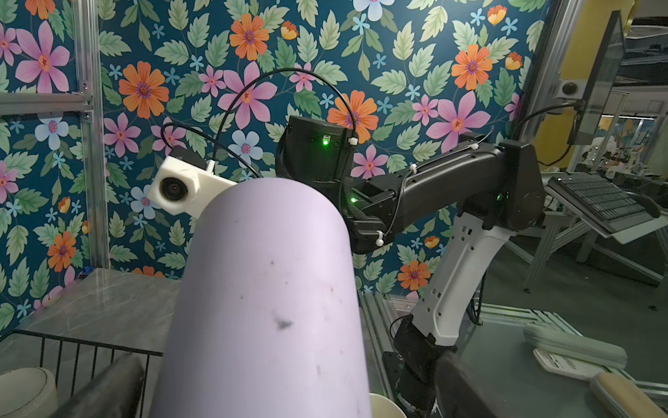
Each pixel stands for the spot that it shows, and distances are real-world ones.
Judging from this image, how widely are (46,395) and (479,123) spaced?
0.922m

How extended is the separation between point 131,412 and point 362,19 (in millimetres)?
746

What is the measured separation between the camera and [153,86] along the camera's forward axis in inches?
25.74

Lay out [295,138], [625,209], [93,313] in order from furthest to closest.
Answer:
[625,209] > [93,313] > [295,138]

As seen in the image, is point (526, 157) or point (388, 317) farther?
point (388, 317)

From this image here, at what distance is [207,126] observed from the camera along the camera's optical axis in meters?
0.694

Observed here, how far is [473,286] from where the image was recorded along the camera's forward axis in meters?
0.467

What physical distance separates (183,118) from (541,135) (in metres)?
0.860

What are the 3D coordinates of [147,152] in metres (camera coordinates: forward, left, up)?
(0.699, 0.476, 0.136)

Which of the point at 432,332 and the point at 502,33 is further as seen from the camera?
the point at 502,33

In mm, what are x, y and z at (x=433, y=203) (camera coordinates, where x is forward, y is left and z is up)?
(382, -117, 6)

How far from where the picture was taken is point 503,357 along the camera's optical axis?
0.764m

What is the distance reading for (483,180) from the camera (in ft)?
1.340

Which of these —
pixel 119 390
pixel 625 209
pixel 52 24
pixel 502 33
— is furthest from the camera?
pixel 625 209

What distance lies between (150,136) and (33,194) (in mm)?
260

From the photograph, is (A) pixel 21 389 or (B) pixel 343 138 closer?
(B) pixel 343 138

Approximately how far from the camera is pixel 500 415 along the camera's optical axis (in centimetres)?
7.8

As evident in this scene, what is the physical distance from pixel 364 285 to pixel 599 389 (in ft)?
1.660

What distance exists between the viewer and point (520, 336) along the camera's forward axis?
859 millimetres

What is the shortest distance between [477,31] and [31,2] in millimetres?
894

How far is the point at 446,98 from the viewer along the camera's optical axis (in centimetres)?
74.3

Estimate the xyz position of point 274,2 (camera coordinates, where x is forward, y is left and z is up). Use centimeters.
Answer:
(63.2, 13.4, 42.5)

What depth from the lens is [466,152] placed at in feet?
1.333
